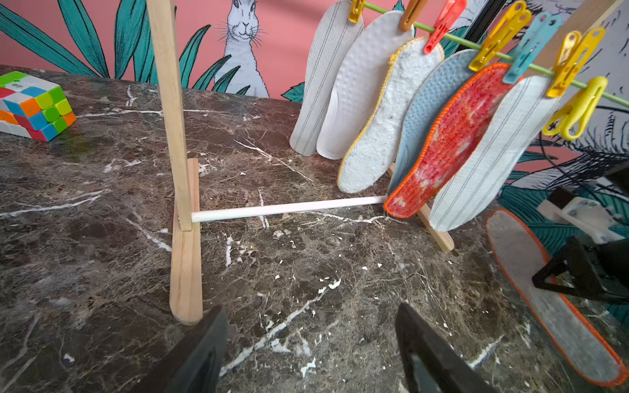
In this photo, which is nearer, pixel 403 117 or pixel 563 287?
pixel 403 117

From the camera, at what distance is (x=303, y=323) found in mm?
256

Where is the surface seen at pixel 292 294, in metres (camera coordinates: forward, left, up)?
(0.272, 0.021, -0.121)

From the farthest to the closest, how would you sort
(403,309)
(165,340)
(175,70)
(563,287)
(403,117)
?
1. (563,287)
2. (403,117)
3. (165,340)
4. (175,70)
5. (403,309)

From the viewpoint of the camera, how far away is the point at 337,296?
28.9cm

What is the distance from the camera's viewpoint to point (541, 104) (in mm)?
215

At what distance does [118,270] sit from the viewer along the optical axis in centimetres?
23.4

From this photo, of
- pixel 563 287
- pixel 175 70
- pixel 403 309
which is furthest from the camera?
pixel 563 287

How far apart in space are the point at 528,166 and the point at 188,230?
2.645 ft

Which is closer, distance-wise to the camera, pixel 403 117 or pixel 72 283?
pixel 72 283

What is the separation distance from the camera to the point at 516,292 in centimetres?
39.2

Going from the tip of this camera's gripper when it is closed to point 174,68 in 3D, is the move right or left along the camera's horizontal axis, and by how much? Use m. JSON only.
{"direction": "left", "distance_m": 0.090}

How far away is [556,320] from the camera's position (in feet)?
1.232

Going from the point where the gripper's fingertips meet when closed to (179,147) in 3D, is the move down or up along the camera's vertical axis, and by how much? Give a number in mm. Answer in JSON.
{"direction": "up", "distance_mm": 85}

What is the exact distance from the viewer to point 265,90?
1.941 ft

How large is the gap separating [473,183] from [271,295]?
0.288m

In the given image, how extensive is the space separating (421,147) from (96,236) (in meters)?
0.410

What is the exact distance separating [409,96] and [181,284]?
337mm

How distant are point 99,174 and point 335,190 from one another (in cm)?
35.5

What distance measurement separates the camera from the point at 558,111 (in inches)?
8.57

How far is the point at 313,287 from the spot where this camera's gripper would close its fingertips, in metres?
0.202

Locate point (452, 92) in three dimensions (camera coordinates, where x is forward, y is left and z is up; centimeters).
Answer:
(26.3, -17.1, 10.9)

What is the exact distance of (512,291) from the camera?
0.389 metres

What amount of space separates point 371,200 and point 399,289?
0.149 m

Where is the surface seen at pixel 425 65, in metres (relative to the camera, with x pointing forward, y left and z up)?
(0.262, -0.138, 0.139)

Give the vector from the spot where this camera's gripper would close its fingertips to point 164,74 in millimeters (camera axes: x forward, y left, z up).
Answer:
(53, 97, 124)
